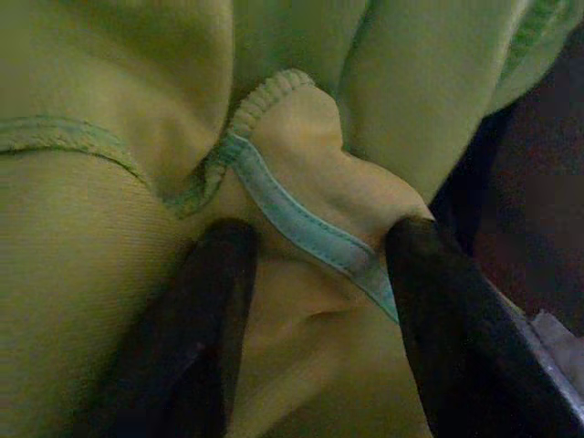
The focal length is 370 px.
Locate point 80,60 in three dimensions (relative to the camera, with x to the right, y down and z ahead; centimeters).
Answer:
(-4.0, -3.0, 6.9)

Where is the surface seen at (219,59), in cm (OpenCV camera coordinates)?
(-1.5, -3.2, 7.3)

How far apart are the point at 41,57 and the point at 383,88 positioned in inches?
2.83

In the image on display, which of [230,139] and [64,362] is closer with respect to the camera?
[64,362]

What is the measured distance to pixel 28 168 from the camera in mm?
65

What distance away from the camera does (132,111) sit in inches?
2.91

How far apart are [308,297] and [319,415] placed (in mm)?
29

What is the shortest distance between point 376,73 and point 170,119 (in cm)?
5.0

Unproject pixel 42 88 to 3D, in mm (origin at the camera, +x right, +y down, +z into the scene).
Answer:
(-46, -23, 66)

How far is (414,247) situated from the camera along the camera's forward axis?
0.082m

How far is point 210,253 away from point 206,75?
0.036m

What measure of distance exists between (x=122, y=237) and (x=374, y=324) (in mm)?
67

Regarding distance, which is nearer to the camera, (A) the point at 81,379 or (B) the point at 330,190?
(A) the point at 81,379

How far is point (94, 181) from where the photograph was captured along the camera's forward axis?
0.069 m

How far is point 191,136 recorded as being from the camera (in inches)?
3.21

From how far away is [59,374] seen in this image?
0.060 metres

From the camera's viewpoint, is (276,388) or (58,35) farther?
(276,388)

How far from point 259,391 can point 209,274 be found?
3.7cm

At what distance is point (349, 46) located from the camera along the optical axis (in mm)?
85

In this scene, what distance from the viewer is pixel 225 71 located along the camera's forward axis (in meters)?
0.075

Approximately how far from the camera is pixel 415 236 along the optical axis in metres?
0.084
